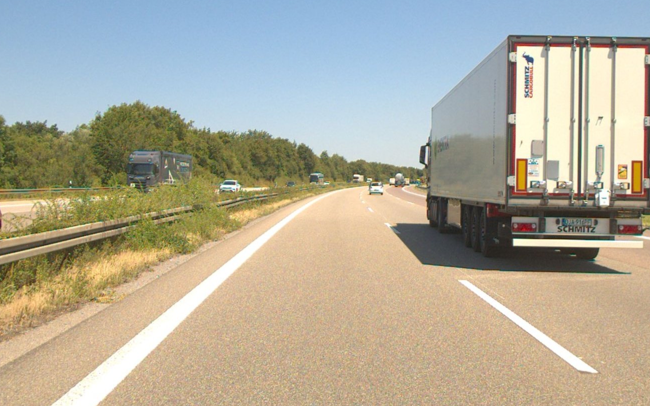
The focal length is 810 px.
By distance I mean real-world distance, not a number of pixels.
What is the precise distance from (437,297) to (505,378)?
455 centimetres

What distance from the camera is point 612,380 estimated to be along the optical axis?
20.8 feet

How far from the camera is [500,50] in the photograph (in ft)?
49.7

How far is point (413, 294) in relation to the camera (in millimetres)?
10966

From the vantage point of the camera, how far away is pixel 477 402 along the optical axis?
5.69 meters

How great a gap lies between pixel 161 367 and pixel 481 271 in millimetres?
8375

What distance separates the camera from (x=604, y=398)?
576cm

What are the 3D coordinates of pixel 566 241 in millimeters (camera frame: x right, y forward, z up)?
(4508, 15006, -682)

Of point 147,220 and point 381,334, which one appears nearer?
point 381,334

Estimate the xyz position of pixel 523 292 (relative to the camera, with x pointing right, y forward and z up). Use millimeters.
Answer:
(2833, 11498, -1212)

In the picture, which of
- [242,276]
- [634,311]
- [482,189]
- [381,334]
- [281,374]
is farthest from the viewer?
[482,189]

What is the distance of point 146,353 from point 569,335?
4137 millimetres

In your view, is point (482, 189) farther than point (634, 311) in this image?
Yes

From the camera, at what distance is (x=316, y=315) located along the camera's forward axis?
9.27 meters

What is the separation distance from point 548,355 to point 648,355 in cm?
97

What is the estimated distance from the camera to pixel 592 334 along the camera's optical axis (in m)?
8.26

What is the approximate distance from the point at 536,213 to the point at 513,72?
8.70 ft

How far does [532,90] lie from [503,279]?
298 cm

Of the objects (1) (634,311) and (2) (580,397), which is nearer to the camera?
(2) (580,397)

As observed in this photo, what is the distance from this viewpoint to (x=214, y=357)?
23.0 feet

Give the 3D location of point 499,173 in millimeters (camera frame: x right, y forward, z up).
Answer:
(3295, 15132, 533)

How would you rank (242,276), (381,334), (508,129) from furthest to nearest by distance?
(508,129), (242,276), (381,334)

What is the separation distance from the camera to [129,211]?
16.2 m
